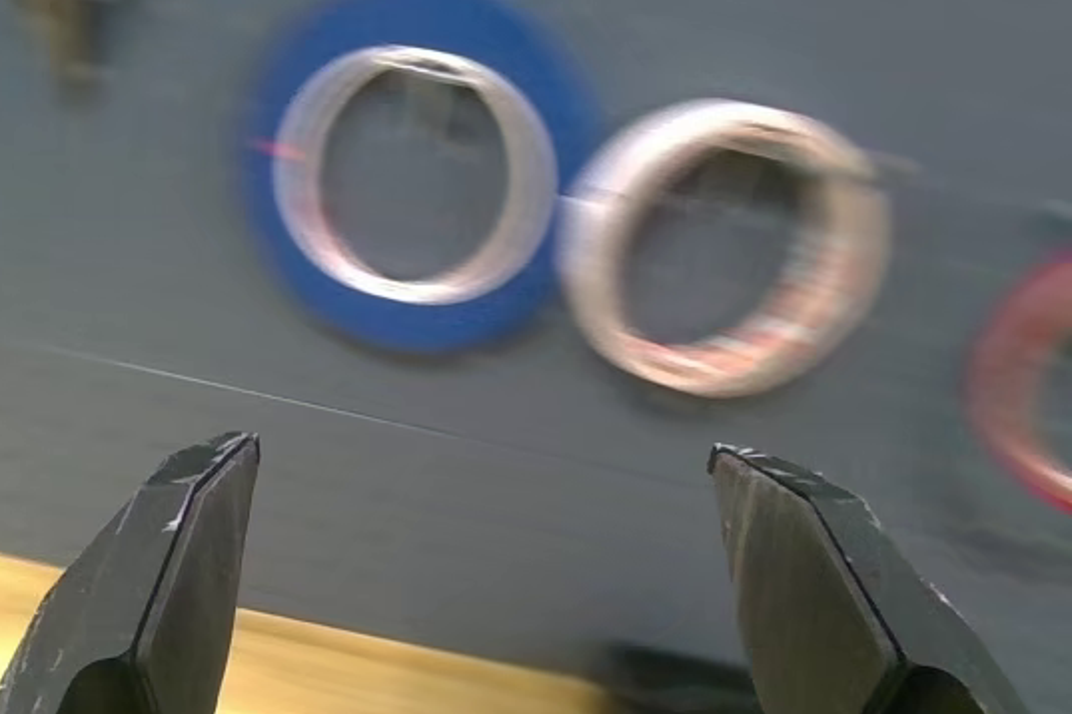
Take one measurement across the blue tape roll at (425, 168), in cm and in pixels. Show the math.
True size ≈ 8.4 cm
Edges: (244, 116), (558, 206)
Size in the image = √((558 - 244)² + (206 - 116)²) = 327 px
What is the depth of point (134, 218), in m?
0.23
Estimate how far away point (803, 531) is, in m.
0.10
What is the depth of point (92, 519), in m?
0.29
